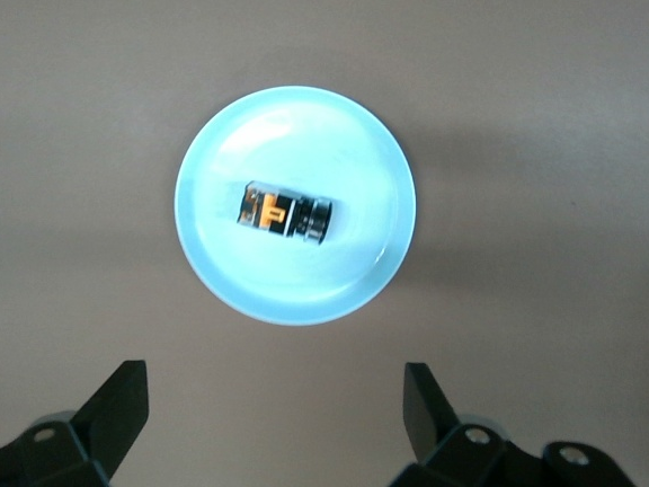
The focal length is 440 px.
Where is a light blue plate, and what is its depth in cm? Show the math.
Location: (305, 140)
Edge pixels: (175, 206), (415, 206)
Apparent span = 415 - 175 = 240 px
Physical span ≈ 18.5 cm
Distance = focal length × physical span / apparent span = 440 × 18.5 / 240 = 33.9 cm
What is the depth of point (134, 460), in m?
0.407
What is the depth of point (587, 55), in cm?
32.0
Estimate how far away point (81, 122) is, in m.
0.349
